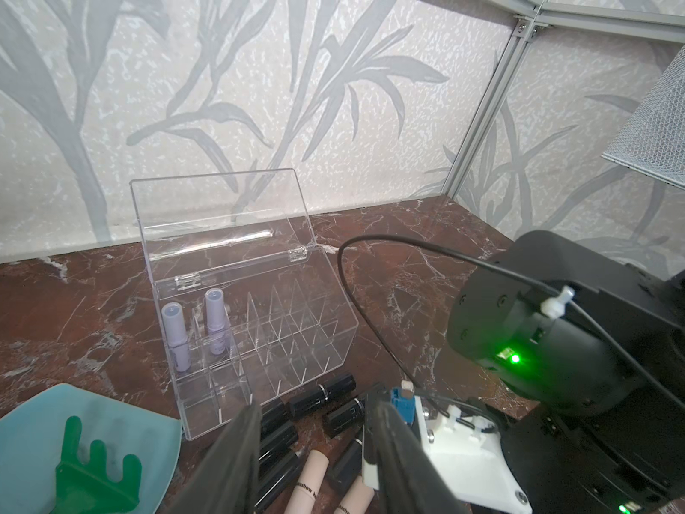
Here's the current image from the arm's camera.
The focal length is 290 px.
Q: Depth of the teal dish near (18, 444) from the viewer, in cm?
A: Approximately 20.5 cm.
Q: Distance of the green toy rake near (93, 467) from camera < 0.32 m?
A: Yes
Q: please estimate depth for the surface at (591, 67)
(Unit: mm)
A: I'd estimate 594 mm.
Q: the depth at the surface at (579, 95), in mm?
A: 616 mm.
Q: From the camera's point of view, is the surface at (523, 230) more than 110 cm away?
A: No
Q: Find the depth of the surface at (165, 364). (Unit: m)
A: The camera is 0.287 m from the surface at (165, 364).
